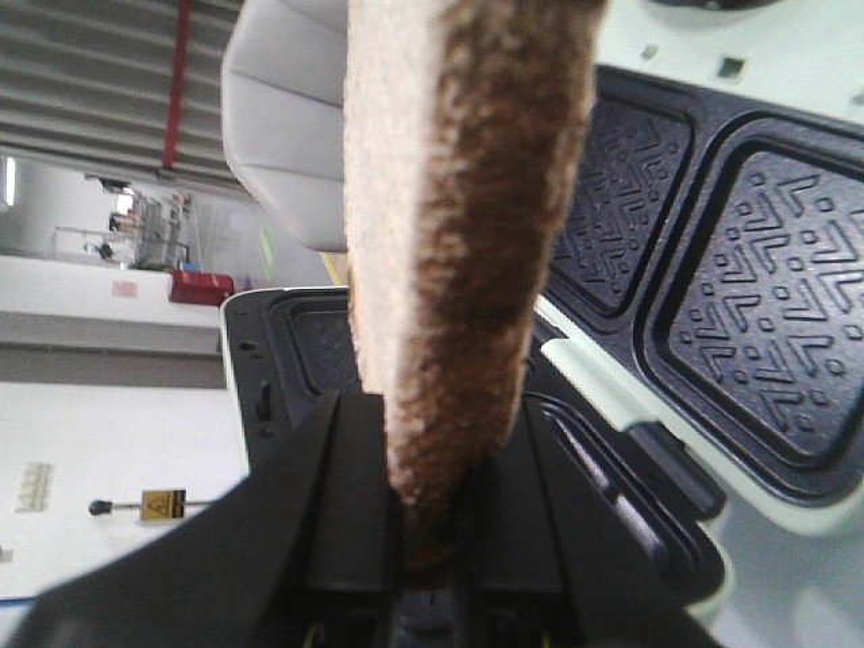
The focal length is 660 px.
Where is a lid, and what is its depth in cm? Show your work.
Location: (709, 259)
Endpoints: (694, 428), (772, 105)
Apparent size = √((772 − 694)² + (428 − 105)²) = 332 px
True size ≈ 14.0 cm
Depth = focal length × true size ÷ apparent size = 660 × 14.0 ÷ 332 = 27.8 cm
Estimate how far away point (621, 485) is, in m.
0.27
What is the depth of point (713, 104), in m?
0.30
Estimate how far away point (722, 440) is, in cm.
28.0
